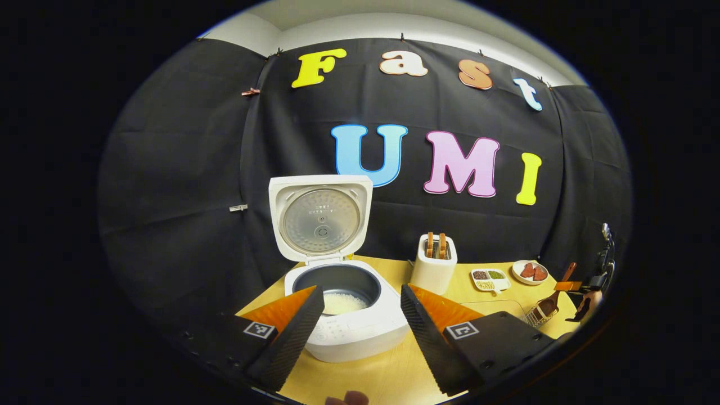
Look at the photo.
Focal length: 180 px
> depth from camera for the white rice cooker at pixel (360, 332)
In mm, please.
It's 215 mm away.
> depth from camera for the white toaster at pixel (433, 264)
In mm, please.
It's 463 mm away.
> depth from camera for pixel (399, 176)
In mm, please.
It's 726 mm away.
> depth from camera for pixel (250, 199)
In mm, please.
It's 818 mm away.
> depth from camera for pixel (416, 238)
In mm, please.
It's 766 mm away.
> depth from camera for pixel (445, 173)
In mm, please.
It's 694 mm away.
